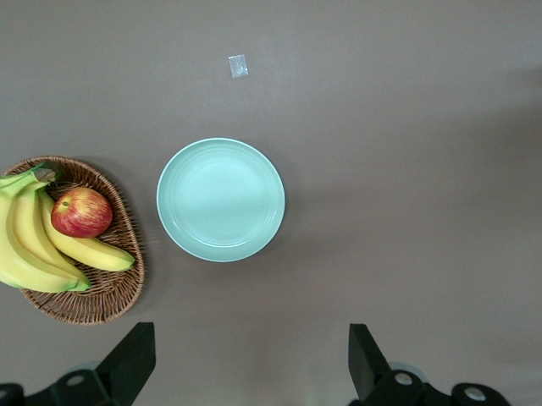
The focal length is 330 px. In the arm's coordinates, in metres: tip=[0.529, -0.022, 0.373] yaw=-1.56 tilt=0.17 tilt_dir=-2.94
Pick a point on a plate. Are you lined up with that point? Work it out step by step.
Plate: pixel (221, 200)
Spot straight below the gripper: (259, 187)
Offset right in the picture ≈ -0.062 m
Offset up in the picture ≈ -0.021 m
Picture right, in the arm's axes = (cos(yaw), sin(yaw)) = (cos(-1.56), sin(-1.56)) = (0.011, -1.000)
Picture up, in the arm's axes = (-sin(yaw), cos(yaw)) = (1.000, 0.011)
Move = offset right × picture right + offset up × picture up = -0.062 × (0.011, -1.000) + (-0.021) × (1.000, 0.011) = (-0.022, 0.062) m
Goal = tip + move = (0.529, -0.022) + (-0.022, 0.062) = (0.507, 0.040) m
Length of the move = √((-0.022)² + 0.062²) = 0.066 m
Lined up (within 0.02 m)? 0.066 ≥ 0.02, so no
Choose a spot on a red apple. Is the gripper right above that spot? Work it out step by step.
Red apple: pixel (81, 215)
Spot straight below the gripper: (259, 187)
Offset right in the picture ≈ -0.249 m
Offset up in the picture ≈ -0.020 m
Picture right, in the arm's axes = (cos(yaw), sin(yaw)) = (cos(-1.56), sin(-1.56)) = (0.011, -1.000)
Picture up, in the arm's axes = (-sin(yaw), cos(yaw)) = (1.000, 0.011)
Move = offset right × picture right + offset up × picture up = -0.249 × (0.011, -1.000) + (-0.020) × (1.000, 0.011) = (-0.023, 0.249) m
Goal = tip + move = (0.529, -0.022) + (-0.023, 0.249) = (0.506, 0.227) m
Length of the move = √((-0.023)² + 0.249²) = 0.250 m
Lined up (within 0.02 m)? 0.250 ≥ 0.02, so no
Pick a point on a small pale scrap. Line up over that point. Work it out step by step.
Small pale scrap: pixel (238, 63)
Spot straight below the gripper: (259, 187)
Offset right in the picture ≈ -0.027 m
Offset up in the picture ≈ 0.188 m
Picture right, in the arm's axes = (cos(yaw), sin(yaw)) = (cos(-1.56), sin(-1.56)) = (0.011, -1.000)
Picture up, in the arm's axes = (-sin(yaw), cos(yaw)) = (1.000, 0.011)
Move = offset right × picture right + offset up × picture up = -0.027 × (0.011, -1.000) + 0.188 × (1.000, 0.011) = (0.188, 0.029) m
Goal = tip + move = (0.529, -0.022) + (0.188, 0.029) = (0.717, 0.007) m
Length of the move = √(0.188² + 0.029²) = 0.190 m
Lined up before moving (within 0.02 m)? 0.190 ≥ 0.02, so no
